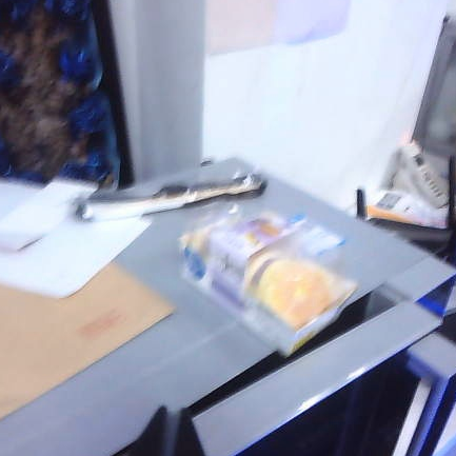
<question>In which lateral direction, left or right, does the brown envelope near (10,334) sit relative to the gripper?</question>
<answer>My answer: left.</answer>
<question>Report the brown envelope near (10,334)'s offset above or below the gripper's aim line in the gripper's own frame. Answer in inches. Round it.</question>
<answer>Move 6 inches down.</answer>
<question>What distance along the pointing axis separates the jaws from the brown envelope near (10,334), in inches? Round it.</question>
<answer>I'd say 8 inches.</answer>
